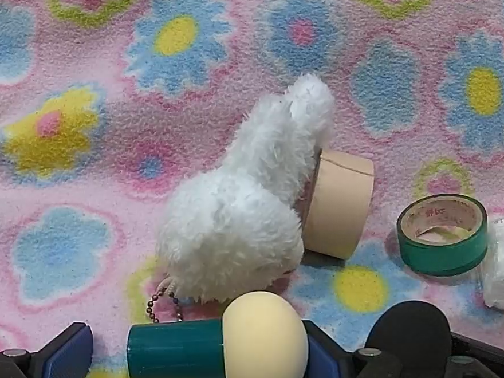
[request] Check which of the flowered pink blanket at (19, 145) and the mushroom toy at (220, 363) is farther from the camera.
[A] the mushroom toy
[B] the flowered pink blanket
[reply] [B] the flowered pink blanket
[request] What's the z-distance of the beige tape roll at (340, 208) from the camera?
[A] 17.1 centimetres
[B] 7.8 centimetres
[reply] [A] 17.1 centimetres
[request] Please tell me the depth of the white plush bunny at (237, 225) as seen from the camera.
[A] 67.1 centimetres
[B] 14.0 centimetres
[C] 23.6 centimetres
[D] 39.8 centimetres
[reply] [B] 14.0 centimetres
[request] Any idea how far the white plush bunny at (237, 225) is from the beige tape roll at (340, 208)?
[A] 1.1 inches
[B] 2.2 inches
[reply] [B] 2.2 inches
